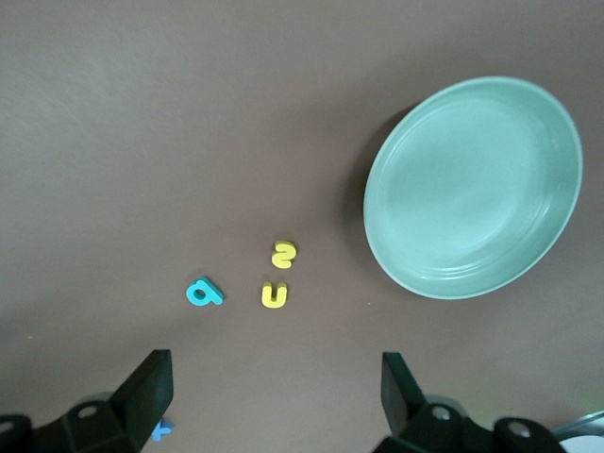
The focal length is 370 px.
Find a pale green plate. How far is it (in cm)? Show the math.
Position in the image: (472, 189)
Opposite edges: (386, 273), (558, 102)
Size in the image = sqrt((558 - 386)**2 + (273 - 102)**2) = 243 px
Real size ~ 19.7 cm
Depth = focal length * real size / size in the image = 370 * 19.7 / 243 = 30.0 cm
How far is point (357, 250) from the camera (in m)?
0.35
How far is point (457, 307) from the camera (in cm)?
38.8
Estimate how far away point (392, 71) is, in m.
0.29
